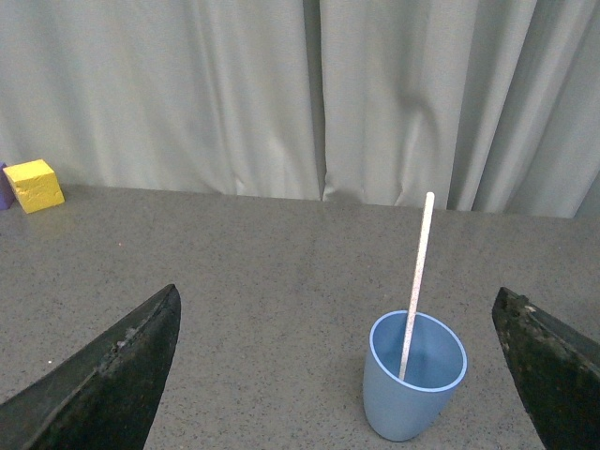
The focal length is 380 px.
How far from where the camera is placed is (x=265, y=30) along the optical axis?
54.8 cm

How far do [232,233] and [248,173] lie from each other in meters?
0.131

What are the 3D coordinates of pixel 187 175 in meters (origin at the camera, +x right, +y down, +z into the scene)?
(-0.207, -0.101, 0.689)

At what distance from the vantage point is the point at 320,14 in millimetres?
530

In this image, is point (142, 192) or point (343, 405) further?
point (142, 192)

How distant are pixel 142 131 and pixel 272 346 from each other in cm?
44.5

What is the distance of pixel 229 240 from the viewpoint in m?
0.589

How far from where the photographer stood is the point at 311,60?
57.6cm

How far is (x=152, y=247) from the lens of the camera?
1.831ft

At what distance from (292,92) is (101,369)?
579 millimetres

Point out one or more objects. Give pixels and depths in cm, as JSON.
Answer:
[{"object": "cup", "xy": [412, 388], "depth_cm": 27.5}, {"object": "yellow block", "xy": [35, 184], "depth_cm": 60.4}]

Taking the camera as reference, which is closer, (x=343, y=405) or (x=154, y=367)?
(x=154, y=367)

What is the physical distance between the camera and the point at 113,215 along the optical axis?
0.631m

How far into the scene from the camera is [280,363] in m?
0.400

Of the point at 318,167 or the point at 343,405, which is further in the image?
the point at 318,167

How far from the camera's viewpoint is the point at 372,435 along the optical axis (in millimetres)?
340

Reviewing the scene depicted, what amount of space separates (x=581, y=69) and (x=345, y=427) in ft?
2.135

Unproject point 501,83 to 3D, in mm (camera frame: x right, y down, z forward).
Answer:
(317, -230, 583)
